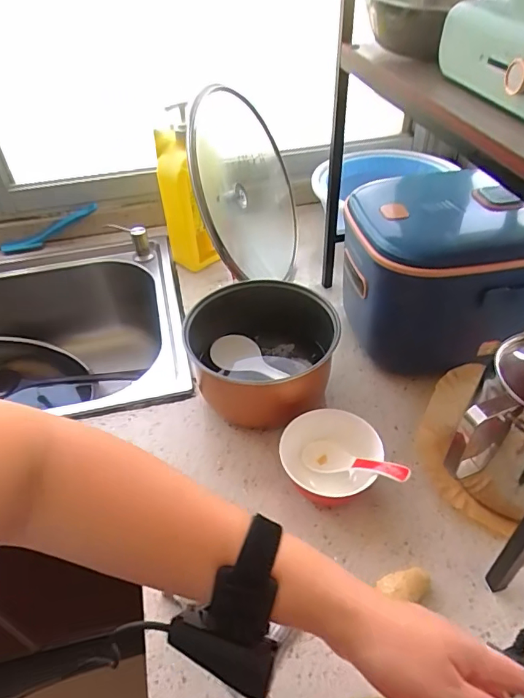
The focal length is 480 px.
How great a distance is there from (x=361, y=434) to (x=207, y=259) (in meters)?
0.474

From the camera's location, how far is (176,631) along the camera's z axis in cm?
30.4

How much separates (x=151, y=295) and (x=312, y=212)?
40.2 cm

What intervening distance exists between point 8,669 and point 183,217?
0.994m

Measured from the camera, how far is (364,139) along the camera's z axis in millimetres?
1024

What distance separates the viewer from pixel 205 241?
2.832ft

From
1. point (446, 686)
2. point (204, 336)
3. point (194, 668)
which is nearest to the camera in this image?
point (446, 686)

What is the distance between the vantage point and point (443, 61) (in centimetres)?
45.6

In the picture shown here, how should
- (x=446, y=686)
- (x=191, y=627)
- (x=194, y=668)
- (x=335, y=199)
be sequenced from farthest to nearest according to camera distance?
(x=335, y=199)
(x=194, y=668)
(x=191, y=627)
(x=446, y=686)

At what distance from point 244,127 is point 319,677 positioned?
2.625 ft

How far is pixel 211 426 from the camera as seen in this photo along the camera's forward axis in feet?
2.058

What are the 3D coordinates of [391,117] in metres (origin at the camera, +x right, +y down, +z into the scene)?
(0.274, -0.489, 1.013)

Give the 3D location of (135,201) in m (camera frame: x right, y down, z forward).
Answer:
(-0.256, -0.298, 0.968)

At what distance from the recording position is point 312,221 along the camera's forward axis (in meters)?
1.079

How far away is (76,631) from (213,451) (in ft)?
2.319

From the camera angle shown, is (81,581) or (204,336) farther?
(81,581)

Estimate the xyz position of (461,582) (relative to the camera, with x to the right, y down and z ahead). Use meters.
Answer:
(0.198, 0.232, 0.477)

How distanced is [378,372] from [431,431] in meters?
0.125

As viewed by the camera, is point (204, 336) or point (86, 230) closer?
point (204, 336)

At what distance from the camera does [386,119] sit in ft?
3.312

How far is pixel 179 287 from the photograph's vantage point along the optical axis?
886 mm

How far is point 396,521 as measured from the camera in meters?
0.522

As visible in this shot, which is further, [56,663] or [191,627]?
[56,663]
